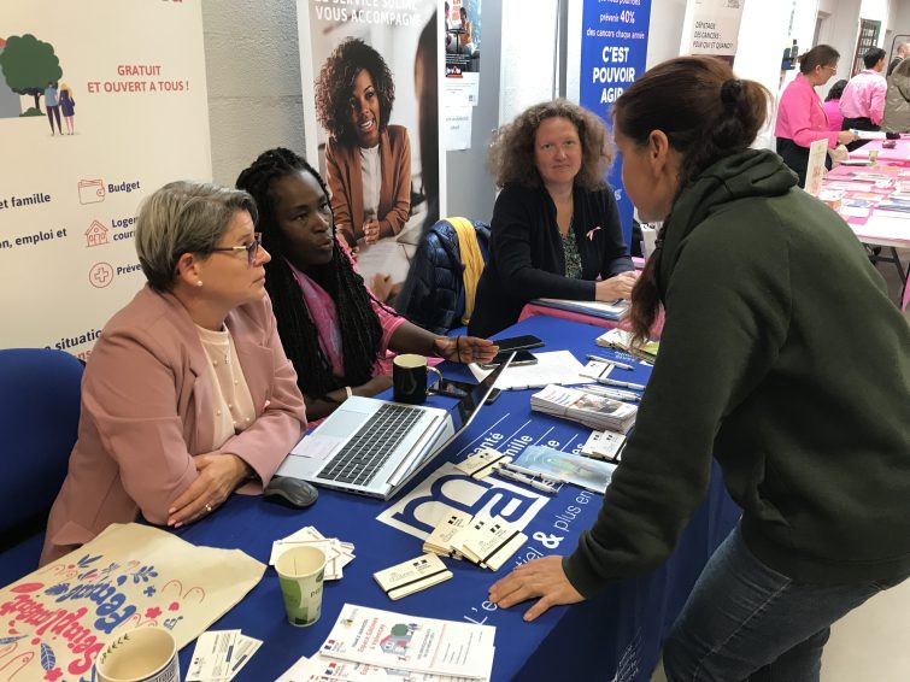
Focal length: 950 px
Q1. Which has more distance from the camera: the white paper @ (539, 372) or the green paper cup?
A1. the white paper

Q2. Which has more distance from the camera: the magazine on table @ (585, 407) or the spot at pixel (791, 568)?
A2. the magazine on table @ (585, 407)

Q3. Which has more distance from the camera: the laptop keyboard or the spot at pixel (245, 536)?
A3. the laptop keyboard

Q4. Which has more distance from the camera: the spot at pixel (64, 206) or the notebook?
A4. the spot at pixel (64, 206)

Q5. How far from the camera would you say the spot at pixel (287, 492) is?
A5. 4.4 feet

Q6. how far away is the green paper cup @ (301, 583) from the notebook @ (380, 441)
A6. 1.3 feet

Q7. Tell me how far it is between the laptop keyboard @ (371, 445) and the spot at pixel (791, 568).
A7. 2.1 feet

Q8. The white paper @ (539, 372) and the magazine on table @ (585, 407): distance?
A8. 0.7 feet

